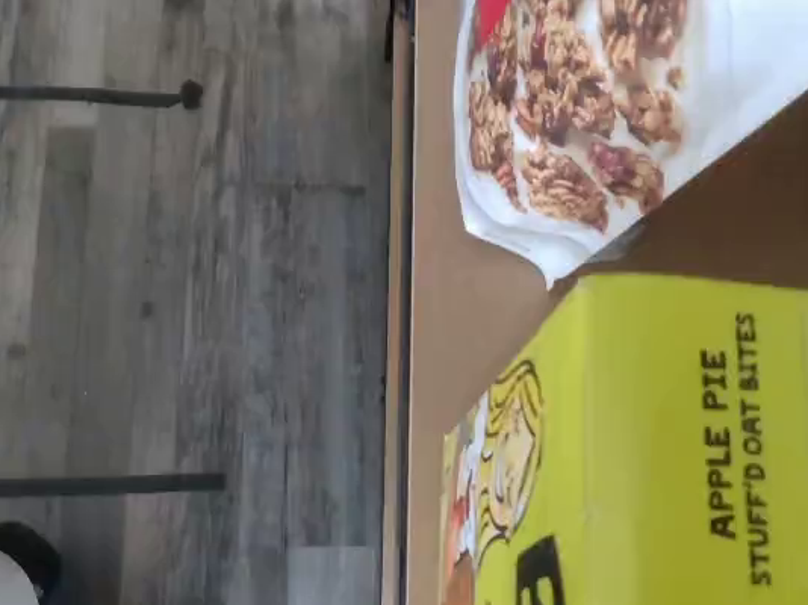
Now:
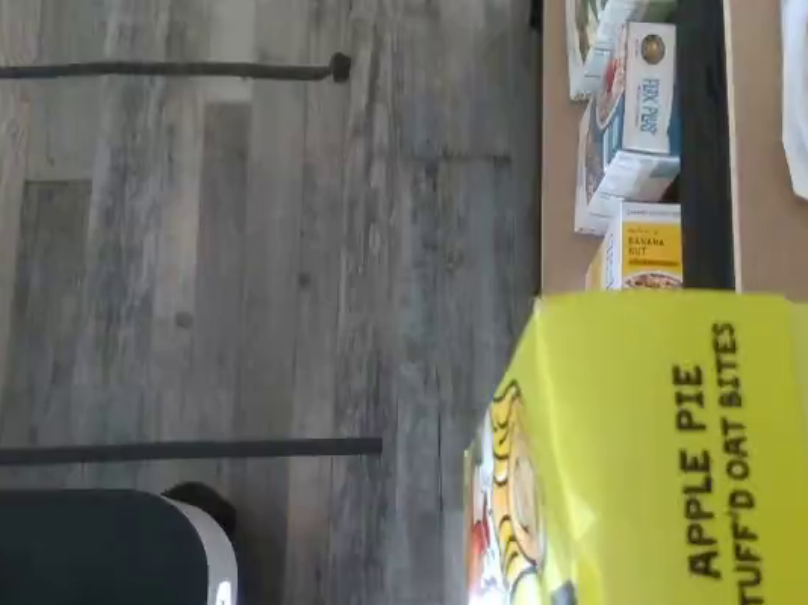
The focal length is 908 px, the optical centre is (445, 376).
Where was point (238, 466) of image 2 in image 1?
[69, 505]
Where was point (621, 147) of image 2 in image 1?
hidden
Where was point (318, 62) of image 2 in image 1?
[168, 90]
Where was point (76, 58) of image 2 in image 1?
out of view
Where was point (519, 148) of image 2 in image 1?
[373, 180]
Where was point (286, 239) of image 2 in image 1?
[130, 268]
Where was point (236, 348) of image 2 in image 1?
[73, 381]
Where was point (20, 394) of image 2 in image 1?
out of view
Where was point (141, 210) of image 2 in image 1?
out of view
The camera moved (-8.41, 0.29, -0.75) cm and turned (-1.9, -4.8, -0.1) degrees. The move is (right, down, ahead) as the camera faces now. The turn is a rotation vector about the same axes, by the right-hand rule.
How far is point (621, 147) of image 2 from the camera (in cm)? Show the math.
Match in image 1: hidden, so can't triangulate
Depth ≈ 80.0 cm
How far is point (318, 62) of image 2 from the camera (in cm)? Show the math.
Match in image 1: (168, 90)
Lens distortion: small
Without the rotation = (168, 90) rotated by (1.9, 4.8, 0.1) degrees = (247, 63)
Parallax in x = 247 − 318 = -71 px
Pixels from centre = 247 − 445 = -198 px
Depth = (focal length × move right − pixels from centre × move ahead) ÷ parallax = (908 × (-8.41) − (-198) × (-0.75)) ÷ (-71) = (-7636.28 − 148.5) ÷ (-71) = -7784.78 ÷ (-71) = 109.6 cm
